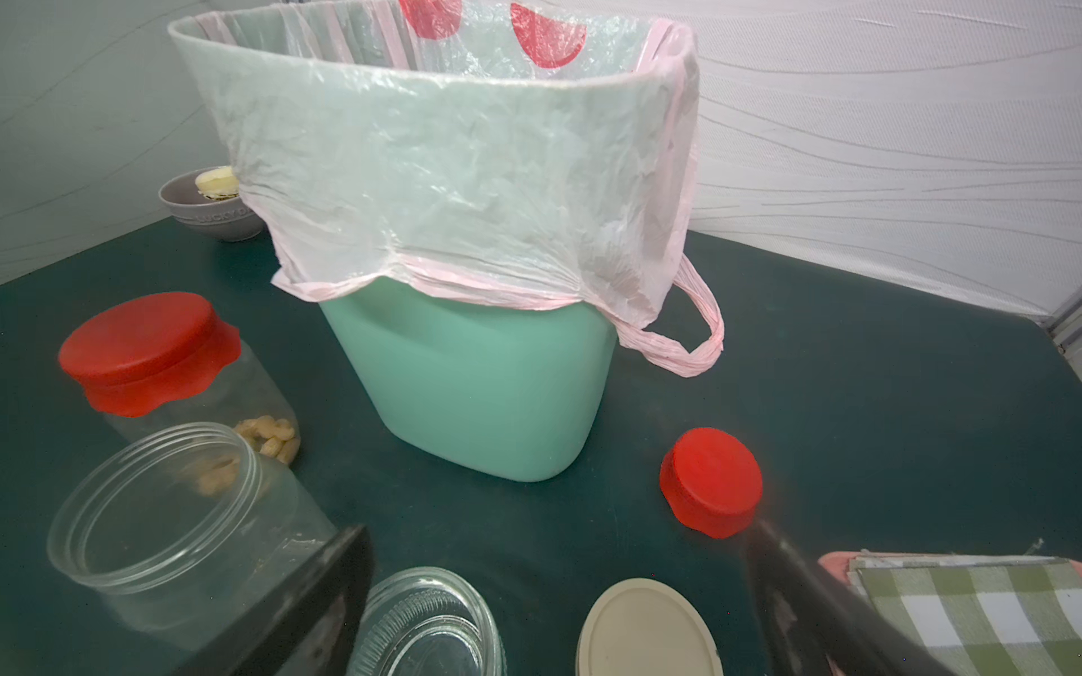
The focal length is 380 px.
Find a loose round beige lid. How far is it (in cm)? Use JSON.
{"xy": [648, 628], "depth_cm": 22.6}
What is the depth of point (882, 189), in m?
0.49
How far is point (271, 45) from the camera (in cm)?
19.3
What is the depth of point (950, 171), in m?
0.45
